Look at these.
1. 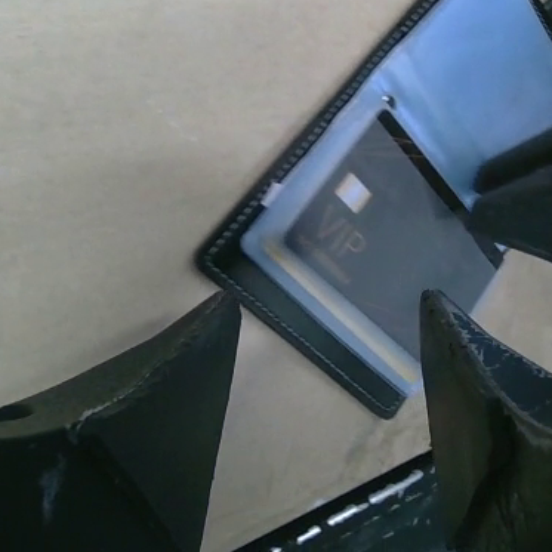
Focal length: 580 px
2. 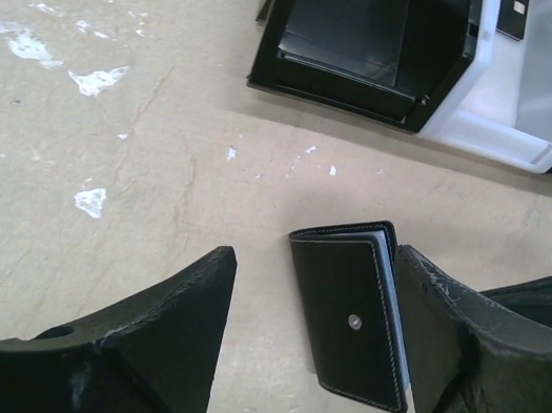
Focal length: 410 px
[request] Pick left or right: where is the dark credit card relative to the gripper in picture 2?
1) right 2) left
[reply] 1
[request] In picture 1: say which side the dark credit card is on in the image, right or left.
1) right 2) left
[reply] 1
